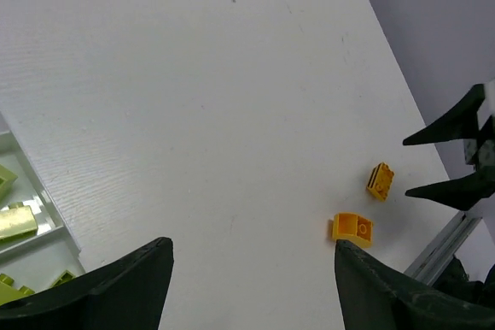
Which direction, left or right, aligns the end effector with the shallow white divided plastic tray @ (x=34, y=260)?
Left
Is the target, the orange-yellow lego @ (x=381, y=179), left or right of where the fingers are?
Right
Estimate the camera's range to the orange-yellow lego @ (x=381, y=179).
543 millimetres
